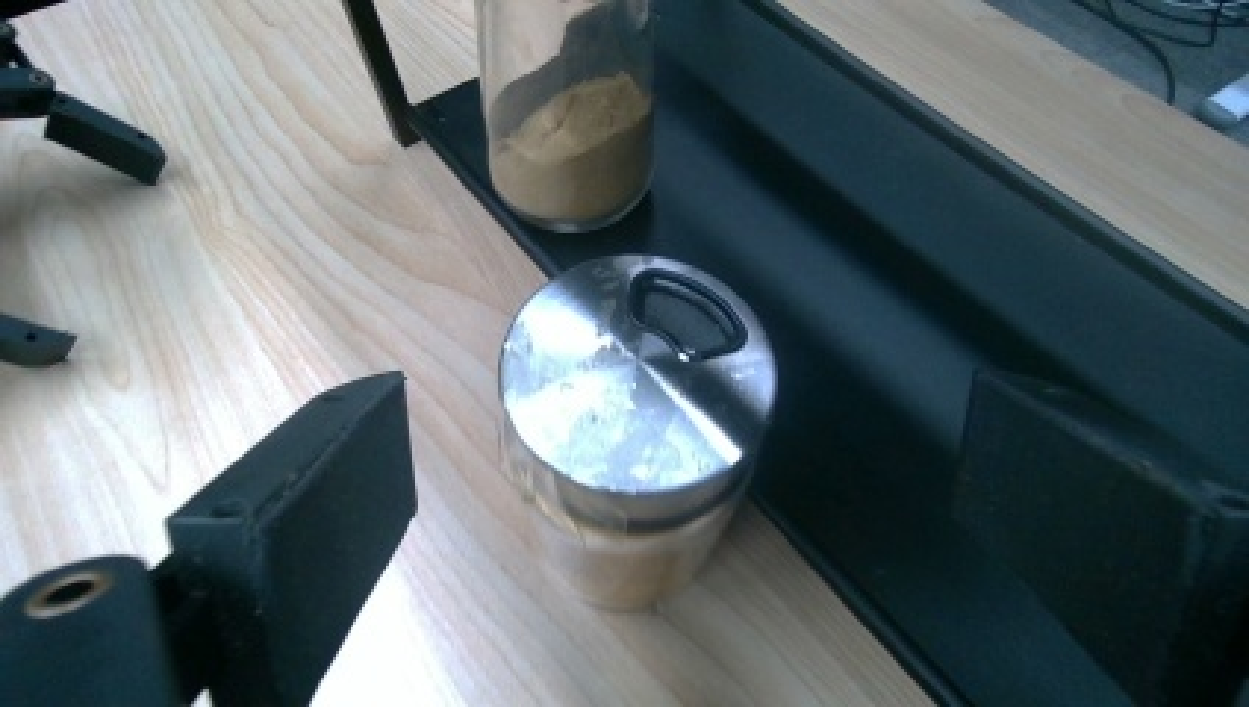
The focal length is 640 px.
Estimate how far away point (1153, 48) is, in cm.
156.6
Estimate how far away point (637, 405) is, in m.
0.125
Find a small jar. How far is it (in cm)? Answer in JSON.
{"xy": [567, 51], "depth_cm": 20.8}
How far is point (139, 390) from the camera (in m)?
0.245
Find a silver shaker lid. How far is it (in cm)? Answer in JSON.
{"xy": [634, 360], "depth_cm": 13.0}
